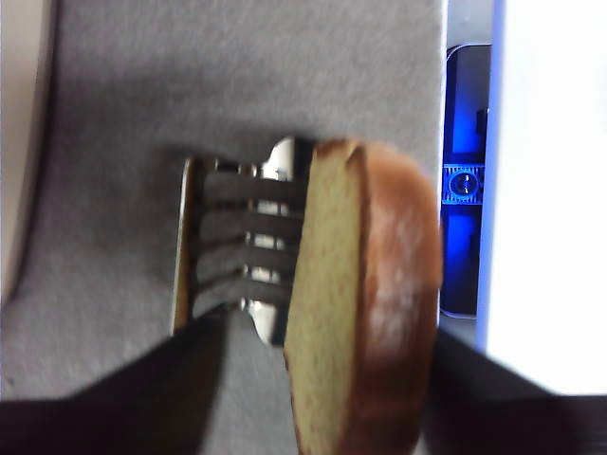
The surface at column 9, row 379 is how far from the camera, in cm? 26.7
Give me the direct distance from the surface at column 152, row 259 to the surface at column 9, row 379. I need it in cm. 12.4
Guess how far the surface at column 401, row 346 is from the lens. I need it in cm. 8.5
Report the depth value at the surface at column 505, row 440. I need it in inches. 2.7
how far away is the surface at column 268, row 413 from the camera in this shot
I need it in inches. 9.6
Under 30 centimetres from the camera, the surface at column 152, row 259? Yes.
